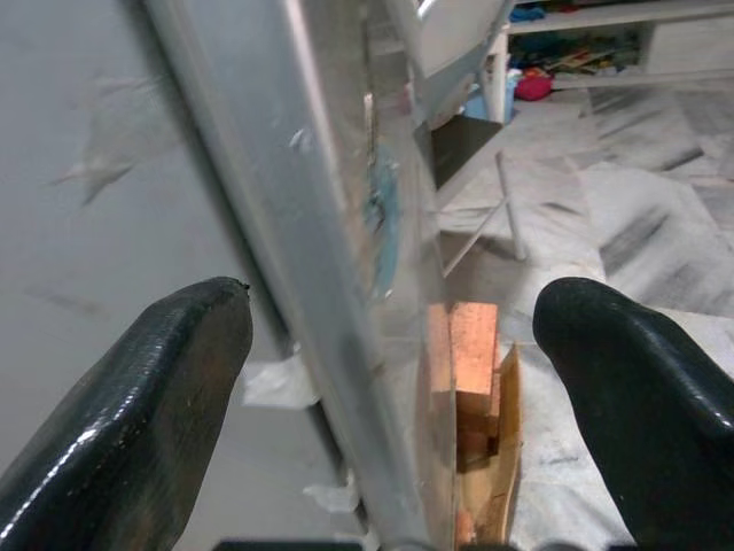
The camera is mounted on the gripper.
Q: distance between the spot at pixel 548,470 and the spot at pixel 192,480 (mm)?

885

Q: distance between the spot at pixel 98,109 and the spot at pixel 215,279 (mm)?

102

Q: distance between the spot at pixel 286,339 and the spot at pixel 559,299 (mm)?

154

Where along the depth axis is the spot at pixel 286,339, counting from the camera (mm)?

226

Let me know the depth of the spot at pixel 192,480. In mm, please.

75

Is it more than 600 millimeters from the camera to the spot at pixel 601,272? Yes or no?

yes

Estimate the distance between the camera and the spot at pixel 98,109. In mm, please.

157

